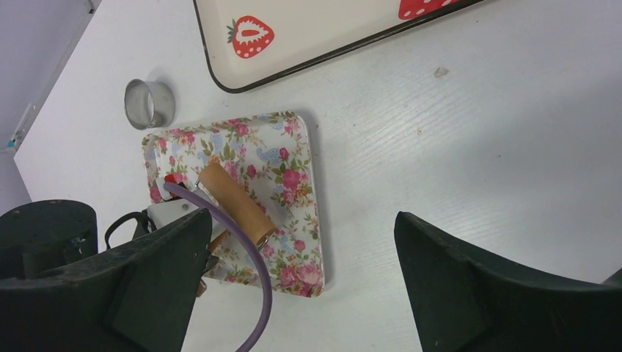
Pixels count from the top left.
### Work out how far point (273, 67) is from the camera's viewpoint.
34.9 centimetres.

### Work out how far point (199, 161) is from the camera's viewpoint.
44.2 centimetres.

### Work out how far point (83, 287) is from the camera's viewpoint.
6.3 centimetres.

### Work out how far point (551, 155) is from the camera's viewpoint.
24.0 centimetres.

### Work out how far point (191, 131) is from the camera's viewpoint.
43.1 centimetres.

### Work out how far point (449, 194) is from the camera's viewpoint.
28.2 centimetres.

